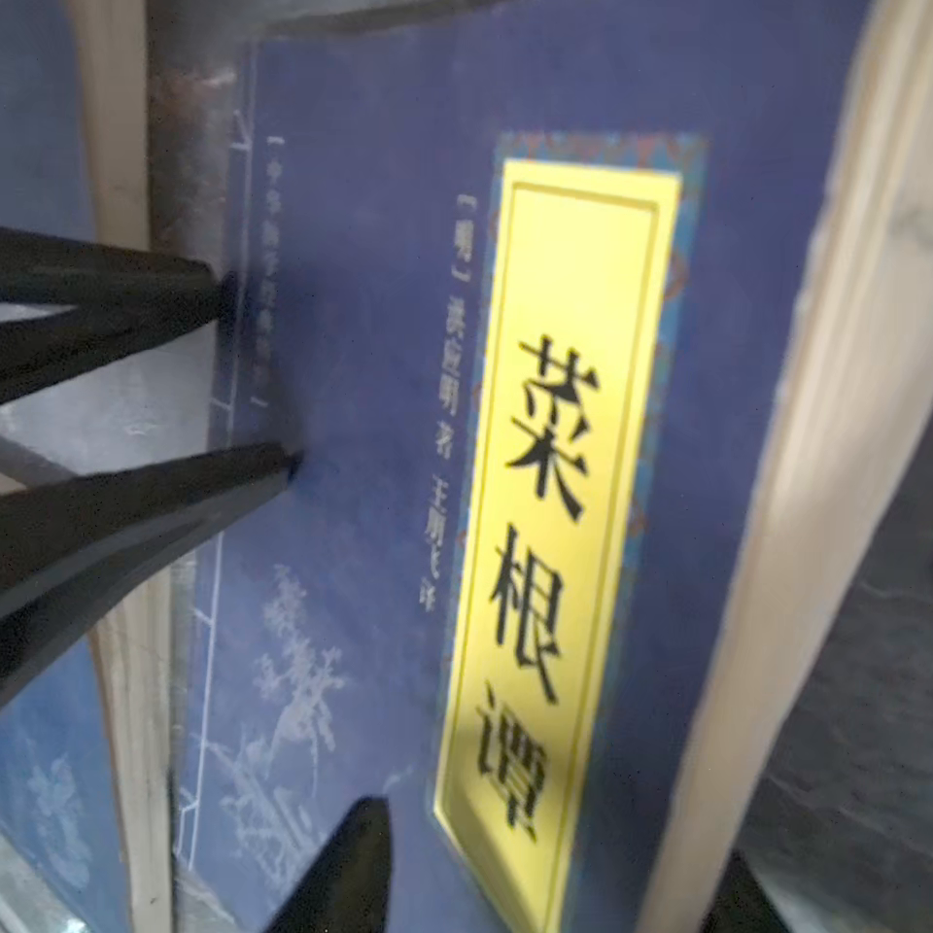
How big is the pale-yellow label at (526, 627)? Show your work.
Real size ≈ 9.9 cm
Endpoints: (488, 895), (592, 165)
Size in the image = √((592 - 488)² + (895 - 165)²) = 737 px
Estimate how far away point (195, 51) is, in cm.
14.1
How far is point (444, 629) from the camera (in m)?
0.108
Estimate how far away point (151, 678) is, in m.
0.176
